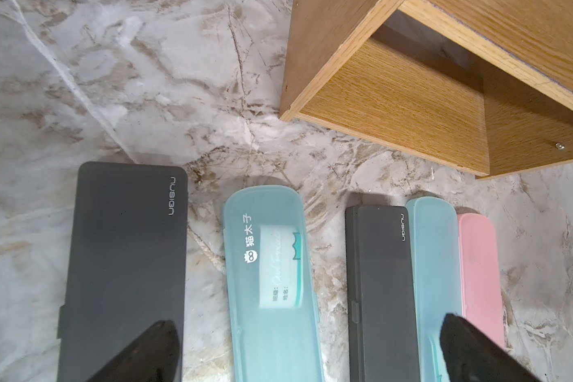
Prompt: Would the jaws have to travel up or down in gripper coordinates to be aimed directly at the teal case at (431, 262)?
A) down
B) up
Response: A

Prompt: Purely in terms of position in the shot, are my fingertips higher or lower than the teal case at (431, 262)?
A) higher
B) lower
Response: B

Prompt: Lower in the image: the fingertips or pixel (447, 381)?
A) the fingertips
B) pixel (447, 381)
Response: B

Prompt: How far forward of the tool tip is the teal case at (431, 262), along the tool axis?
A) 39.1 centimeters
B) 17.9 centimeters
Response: B

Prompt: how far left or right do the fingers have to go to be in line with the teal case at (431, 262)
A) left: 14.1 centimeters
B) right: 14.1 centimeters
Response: B

